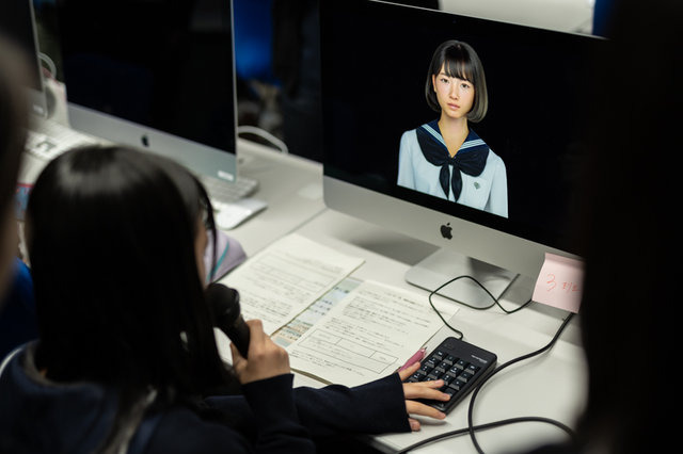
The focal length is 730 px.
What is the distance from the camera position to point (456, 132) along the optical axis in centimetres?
131

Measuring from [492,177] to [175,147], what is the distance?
2.68 ft

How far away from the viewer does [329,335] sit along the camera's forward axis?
1.32 meters

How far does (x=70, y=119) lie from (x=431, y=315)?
1204 mm

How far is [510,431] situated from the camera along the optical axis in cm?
111

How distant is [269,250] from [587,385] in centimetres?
102

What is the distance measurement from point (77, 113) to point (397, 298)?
110cm

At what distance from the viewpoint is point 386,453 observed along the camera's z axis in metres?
1.12

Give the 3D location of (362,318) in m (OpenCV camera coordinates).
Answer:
(0.04, 0.17, 1.36)

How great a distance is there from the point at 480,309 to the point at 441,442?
0.36 meters

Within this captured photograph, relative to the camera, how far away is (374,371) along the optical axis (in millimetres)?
1235

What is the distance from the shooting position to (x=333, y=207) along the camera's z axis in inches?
62.4

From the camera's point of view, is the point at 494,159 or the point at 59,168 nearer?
the point at 59,168

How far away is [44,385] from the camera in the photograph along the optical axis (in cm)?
86

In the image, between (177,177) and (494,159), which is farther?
(494,159)

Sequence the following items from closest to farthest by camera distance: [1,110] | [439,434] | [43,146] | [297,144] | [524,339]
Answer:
[1,110] < [439,434] < [524,339] < [43,146] < [297,144]

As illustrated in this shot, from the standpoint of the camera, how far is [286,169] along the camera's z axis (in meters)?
1.94

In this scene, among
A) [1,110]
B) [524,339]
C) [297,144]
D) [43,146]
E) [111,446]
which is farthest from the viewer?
[297,144]

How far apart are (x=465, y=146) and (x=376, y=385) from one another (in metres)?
0.46

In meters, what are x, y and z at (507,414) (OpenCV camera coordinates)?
(0.26, 0.29, 1.14)

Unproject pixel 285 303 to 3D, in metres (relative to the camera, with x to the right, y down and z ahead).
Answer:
(-0.11, 0.15, 1.41)

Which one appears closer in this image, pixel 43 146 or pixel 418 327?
pixel 418 327

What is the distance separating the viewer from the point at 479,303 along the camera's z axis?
4.59 feet
